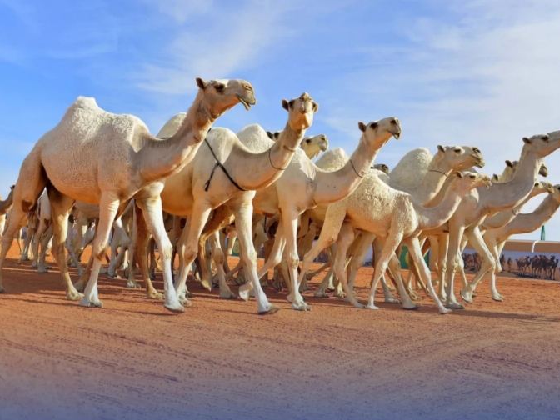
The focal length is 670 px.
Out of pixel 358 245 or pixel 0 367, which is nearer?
pixel 0 367

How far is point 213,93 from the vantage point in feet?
26.9

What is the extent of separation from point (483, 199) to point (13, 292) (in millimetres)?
9047

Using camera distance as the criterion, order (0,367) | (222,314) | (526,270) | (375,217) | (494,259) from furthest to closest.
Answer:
(526,270) > (494,259) > (375,217) > (222,314) > (0,367)

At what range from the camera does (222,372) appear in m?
5.42

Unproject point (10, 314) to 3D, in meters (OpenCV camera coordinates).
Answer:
(-3.10, 1.20, 7.66)

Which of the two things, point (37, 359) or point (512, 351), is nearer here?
point (37, 359)

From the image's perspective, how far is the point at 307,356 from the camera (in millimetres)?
6303

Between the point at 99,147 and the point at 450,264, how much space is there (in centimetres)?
726

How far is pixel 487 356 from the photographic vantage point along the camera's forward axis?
6.84 m

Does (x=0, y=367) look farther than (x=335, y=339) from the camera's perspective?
No

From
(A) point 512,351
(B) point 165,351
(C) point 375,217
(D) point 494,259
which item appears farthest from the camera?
(D) point 494,259

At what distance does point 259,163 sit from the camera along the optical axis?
372 inches

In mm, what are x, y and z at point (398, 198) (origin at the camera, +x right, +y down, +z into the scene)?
(2058, -195, 11619)

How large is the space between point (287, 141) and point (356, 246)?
609 centimetres

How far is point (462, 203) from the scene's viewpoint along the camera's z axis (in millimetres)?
13186

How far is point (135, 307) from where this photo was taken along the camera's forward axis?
30.3 ft

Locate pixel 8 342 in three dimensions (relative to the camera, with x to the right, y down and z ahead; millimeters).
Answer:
(-2411, 1174, 5930)

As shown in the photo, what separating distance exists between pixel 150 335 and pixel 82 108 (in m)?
4.22

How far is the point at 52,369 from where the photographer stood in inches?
198

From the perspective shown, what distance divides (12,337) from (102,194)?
3.00 meters

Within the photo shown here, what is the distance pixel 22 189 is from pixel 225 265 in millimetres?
6196

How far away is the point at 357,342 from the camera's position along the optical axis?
7238 millimetres
